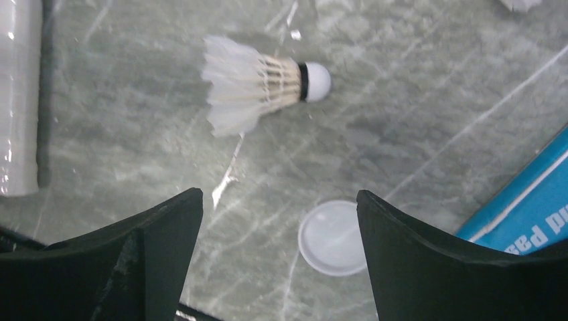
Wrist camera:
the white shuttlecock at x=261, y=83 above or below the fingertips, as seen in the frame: above
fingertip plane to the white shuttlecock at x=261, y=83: 7.1 centimeters
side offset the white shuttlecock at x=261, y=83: 1.2 centimeters left
